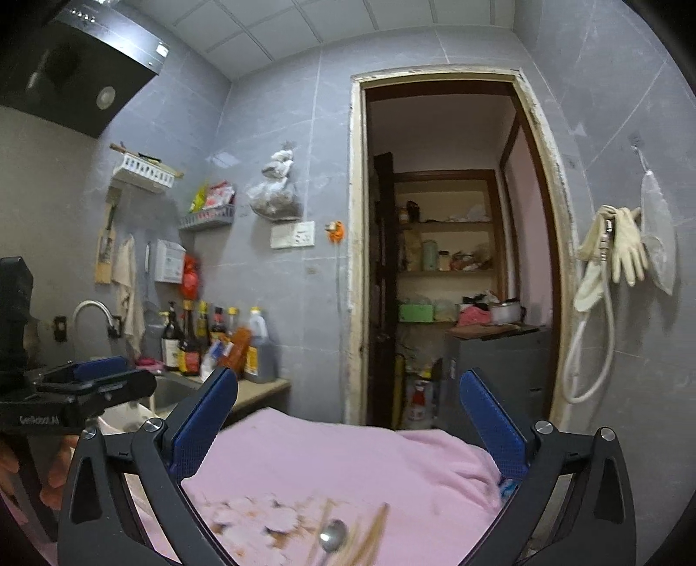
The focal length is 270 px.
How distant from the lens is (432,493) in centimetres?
27.8

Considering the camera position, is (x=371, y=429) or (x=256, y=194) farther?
(x=256, y=194)

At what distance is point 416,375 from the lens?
193.0cm

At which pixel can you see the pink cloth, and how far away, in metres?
[348,457], 0.393 metres

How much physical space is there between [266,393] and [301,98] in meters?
1.204

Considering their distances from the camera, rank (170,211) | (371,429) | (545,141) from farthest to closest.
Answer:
1. (170,211)
2. (545,141)
3. (371,429)

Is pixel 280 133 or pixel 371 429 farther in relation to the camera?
pixel 280 133

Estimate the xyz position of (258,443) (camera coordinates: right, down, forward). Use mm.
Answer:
(-163, 286, 423)

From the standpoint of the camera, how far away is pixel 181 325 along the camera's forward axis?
2.967ft

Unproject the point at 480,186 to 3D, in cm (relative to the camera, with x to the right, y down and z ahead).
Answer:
(112.9, -87.3, 191.3)

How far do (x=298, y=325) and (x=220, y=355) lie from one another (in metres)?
0.295

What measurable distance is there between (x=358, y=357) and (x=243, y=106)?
1.338 metres

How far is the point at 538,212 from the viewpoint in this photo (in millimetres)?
1128

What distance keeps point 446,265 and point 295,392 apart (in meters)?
1.574

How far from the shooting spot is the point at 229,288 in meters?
1.003

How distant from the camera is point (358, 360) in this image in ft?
2.745

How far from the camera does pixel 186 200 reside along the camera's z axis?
3.361 ft

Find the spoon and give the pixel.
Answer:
(333, 533)

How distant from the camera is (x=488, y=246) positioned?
1.916 m
